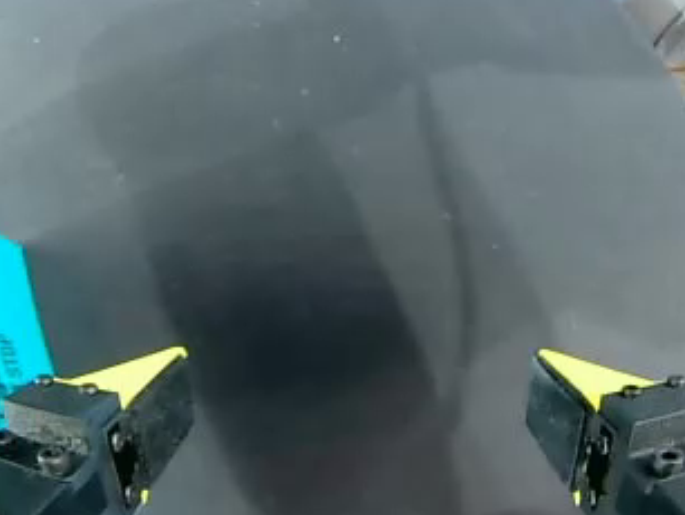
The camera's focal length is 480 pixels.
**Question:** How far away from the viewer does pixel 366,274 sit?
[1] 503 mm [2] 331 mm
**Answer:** [2] 331 mm

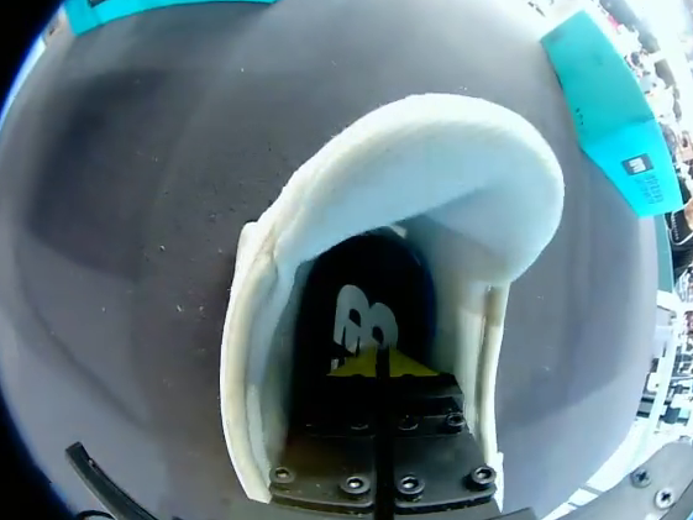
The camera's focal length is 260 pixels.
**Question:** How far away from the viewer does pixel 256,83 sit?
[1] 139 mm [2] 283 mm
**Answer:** [1] 139 mm

